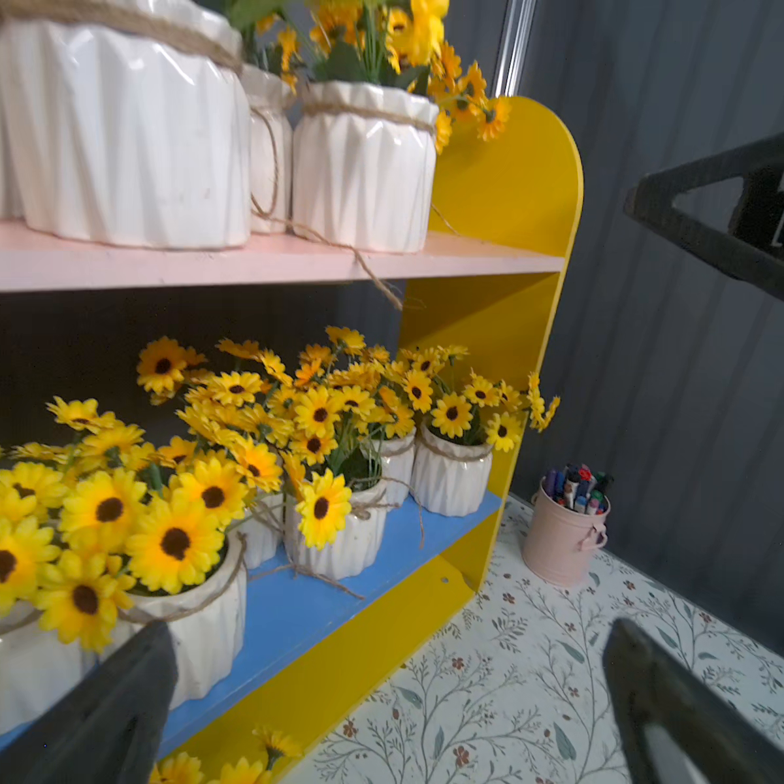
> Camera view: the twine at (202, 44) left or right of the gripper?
left
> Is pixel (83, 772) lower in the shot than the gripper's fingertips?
yes
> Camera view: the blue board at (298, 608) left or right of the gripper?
left
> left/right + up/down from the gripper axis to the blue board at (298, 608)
left by 72 mm, then down by 217 mm
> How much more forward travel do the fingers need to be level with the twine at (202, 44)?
136 mm
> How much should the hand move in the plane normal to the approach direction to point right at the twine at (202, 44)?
left by 68 mm, then up by 122 mm
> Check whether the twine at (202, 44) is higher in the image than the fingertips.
yes
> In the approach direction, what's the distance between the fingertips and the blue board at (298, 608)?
179 mm
